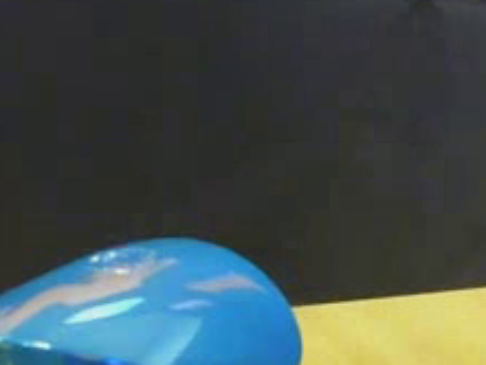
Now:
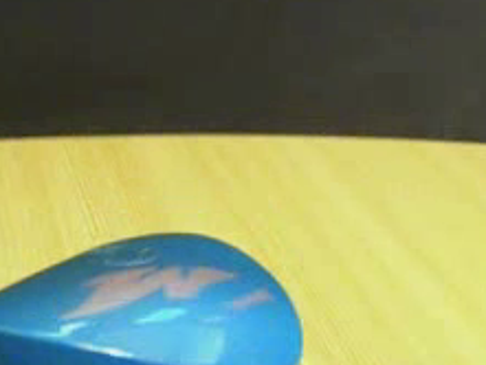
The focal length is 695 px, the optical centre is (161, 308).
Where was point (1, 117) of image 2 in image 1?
out of view
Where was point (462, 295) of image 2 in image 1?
out of view
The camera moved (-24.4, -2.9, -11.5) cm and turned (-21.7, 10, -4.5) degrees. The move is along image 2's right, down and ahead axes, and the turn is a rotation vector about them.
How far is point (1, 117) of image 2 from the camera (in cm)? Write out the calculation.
In image 1: out of view, so can't triangulate
Depth ~ 52.3 cm
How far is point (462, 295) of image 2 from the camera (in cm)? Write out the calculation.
In image 1: out of view, so can't triangulate
Depth ~ 42.9 cm
